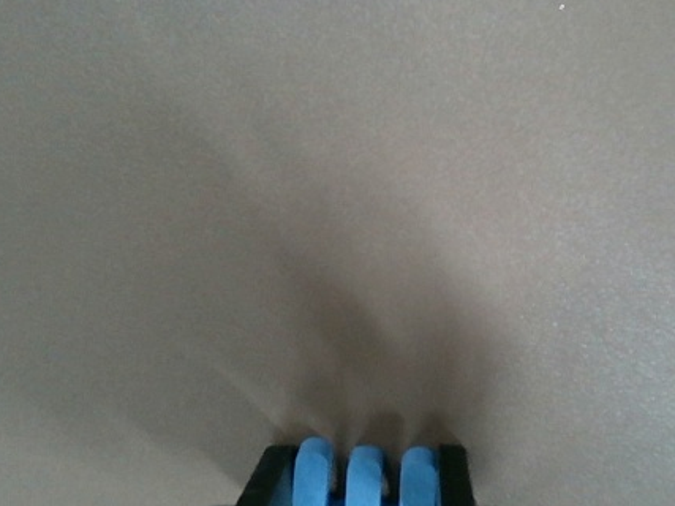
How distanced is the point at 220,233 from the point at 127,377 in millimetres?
44

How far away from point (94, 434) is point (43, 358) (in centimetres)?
2.3

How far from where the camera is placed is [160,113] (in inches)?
5.60

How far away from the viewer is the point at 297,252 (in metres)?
0.144

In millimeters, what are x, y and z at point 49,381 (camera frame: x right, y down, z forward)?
(-71, 32, 159)

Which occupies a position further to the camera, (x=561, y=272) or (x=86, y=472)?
(x=86, y=472)

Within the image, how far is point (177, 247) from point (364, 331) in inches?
1.89

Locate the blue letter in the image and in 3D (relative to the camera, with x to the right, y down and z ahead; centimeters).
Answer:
[364, 492], at (0.6, 5.6, 14.2)

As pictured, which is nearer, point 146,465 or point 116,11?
point 116,11

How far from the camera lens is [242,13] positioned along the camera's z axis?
0.445 ft

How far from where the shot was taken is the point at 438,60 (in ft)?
0.432

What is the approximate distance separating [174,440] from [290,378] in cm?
3.5

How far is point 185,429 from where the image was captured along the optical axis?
0.515 feet

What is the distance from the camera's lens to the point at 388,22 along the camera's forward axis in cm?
13.2

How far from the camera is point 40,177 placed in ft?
0.489

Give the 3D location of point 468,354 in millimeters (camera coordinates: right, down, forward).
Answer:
(31, 24, 143)

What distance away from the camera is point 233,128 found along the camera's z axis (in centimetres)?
14.1

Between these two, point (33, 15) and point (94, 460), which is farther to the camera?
point (94, 460)
